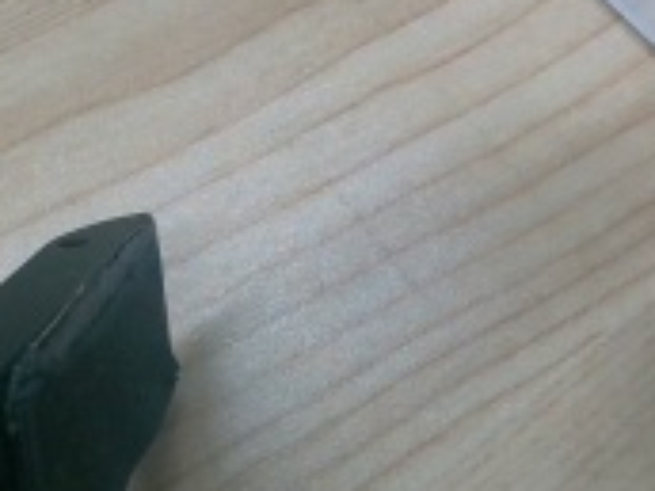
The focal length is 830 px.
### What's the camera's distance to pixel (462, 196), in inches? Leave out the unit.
4.5

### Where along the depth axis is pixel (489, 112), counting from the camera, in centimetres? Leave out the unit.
12.1

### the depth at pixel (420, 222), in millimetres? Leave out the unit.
114

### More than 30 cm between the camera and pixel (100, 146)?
no

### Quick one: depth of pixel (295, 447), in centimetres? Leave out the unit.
10.2

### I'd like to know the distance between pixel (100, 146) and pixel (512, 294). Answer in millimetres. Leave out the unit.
62

